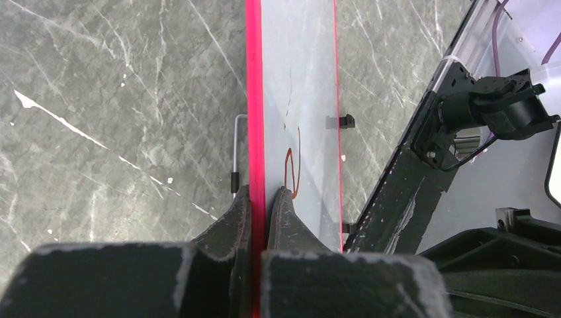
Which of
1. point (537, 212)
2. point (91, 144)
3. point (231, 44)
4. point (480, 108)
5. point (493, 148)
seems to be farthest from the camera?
point (537, 212)

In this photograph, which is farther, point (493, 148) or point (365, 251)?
point (493, 148)

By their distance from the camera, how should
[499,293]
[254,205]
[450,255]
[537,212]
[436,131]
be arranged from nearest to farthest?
[254,205]
[499,293]
[450,255]
[436,131]
[537,212]

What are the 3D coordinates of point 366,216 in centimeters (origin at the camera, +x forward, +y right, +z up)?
(43.7, 13.2, -8.6)

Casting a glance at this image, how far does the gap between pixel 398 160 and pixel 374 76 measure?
0.462 feet

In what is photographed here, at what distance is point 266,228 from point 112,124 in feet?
0.982

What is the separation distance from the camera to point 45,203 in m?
0.294

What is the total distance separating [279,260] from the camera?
35mm

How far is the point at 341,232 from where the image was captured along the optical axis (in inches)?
15.82

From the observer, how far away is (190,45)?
1.158 ft

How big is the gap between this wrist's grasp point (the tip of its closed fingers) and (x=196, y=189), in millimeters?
222

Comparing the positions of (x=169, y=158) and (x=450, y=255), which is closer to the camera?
(x=450, y=255)

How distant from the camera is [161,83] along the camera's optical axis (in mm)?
339

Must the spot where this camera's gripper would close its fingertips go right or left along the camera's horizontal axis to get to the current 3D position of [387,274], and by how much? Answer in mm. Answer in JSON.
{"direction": "right", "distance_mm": 19}

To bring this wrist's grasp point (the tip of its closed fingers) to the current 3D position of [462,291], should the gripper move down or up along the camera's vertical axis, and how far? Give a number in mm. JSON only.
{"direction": "down", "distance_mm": 57}

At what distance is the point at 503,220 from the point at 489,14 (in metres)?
0.566

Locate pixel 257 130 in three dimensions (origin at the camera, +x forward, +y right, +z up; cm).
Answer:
(12.0, -0.9, 1.3)

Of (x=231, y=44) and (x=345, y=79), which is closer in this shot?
(x=231, y=44)

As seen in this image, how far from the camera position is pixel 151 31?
33.7cm

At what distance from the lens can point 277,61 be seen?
0.478ft

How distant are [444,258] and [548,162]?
2.087 feet

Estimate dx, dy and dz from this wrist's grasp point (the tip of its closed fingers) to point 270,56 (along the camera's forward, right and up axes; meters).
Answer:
(-0.015, 0.002, 0.067)

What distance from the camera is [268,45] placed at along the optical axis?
134 mm

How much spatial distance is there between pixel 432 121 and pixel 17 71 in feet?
1.850

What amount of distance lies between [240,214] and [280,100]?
7.2 cm

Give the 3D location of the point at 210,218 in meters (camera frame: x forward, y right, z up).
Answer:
(0.354, -0.086, -0.071)

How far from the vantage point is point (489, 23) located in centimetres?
56.3
